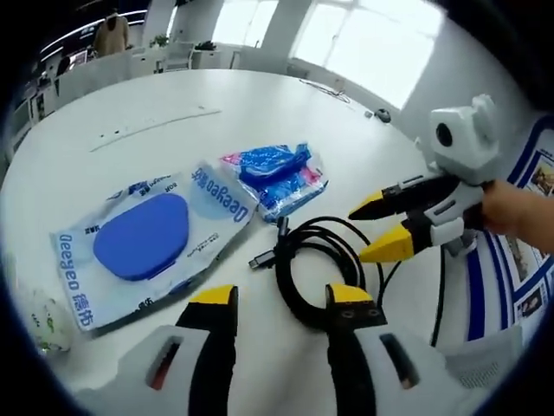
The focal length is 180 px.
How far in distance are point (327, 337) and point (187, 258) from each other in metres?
0.142

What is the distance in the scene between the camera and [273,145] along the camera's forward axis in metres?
0.313

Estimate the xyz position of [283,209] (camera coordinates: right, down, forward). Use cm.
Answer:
(0.2, 0.3, 20.6)

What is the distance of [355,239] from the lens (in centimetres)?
22.4

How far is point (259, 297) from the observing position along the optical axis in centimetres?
14.1

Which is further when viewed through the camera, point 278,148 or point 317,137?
point 317,137

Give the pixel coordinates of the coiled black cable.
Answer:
(316,268)

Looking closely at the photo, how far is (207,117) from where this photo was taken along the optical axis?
0.316 meters

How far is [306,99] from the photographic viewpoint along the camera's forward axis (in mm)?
682

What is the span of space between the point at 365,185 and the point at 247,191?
25.1 centimetres

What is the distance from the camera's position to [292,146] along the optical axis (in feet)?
1.079

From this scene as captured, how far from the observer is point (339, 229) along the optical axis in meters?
0.227

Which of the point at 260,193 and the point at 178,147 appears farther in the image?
the point at 178,147

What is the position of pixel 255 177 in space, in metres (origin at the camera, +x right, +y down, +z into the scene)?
(-0.029, -0.032, 0.199)

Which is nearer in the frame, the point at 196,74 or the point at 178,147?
the point at 178,147

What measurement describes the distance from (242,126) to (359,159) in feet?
0.925

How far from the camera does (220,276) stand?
14.3cm

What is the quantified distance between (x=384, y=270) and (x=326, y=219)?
0.357 ft

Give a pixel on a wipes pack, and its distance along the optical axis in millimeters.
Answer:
(151,238), 128 millimeters
